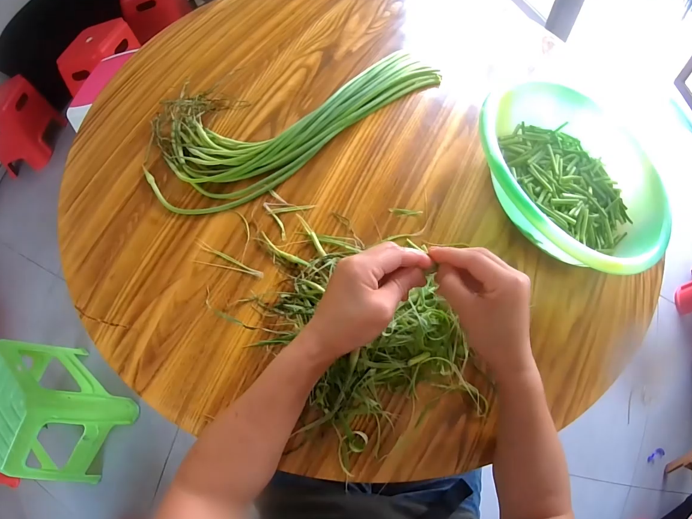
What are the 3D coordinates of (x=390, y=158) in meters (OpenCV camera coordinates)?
(0.059, -0.133, 0.472)

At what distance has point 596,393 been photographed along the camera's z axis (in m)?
0.354

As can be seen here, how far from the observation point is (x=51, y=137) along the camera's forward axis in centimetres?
126.6

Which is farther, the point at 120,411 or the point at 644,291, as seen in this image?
the point at 120,411

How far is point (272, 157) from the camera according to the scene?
0.452 m

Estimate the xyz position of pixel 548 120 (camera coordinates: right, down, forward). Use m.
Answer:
(0.313, -0.223, 0.483)

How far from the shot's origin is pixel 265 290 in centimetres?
39.5

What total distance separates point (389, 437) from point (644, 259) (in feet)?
1.143

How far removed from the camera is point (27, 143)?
113.0 centimetres

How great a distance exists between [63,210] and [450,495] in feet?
2.450

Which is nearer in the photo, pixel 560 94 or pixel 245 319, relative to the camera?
pixel 245 319

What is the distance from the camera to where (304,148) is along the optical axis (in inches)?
18.33

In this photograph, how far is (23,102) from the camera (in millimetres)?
1049

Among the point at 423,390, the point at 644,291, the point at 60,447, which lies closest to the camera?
the point at 423,390

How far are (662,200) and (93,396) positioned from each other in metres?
1.240

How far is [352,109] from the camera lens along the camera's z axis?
483mm

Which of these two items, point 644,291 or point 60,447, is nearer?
point 644,291

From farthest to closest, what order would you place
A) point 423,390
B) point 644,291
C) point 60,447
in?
point 60,447, point 644,291, point 423,390

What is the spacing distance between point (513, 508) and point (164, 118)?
676mm

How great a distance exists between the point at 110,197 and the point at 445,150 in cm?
48.3

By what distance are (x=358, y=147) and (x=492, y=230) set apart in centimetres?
20.5

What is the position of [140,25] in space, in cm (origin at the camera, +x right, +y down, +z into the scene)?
(-109.1, -131.9, 148.0)

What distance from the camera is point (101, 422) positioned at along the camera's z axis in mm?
765
